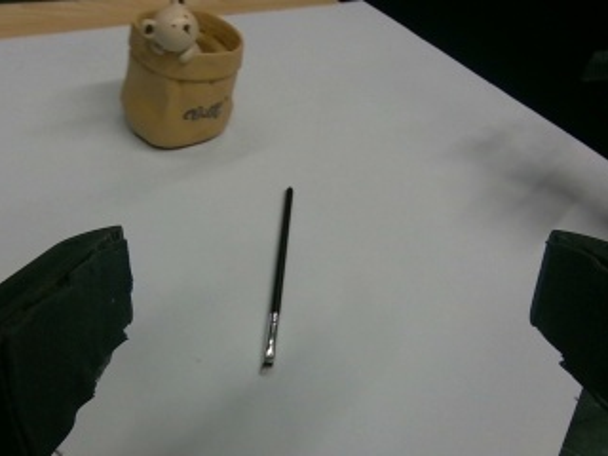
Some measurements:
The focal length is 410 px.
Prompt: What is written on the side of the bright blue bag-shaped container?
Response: The container is tan, not blue; its dark lettering is hard to read.

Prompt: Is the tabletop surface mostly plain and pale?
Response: Yes, it is.

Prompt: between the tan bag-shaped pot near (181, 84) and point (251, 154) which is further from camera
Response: point (251, 154)

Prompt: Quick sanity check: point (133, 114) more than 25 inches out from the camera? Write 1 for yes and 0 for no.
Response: 0

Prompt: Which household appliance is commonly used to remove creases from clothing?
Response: An iron.

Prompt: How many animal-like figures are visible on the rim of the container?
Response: One.

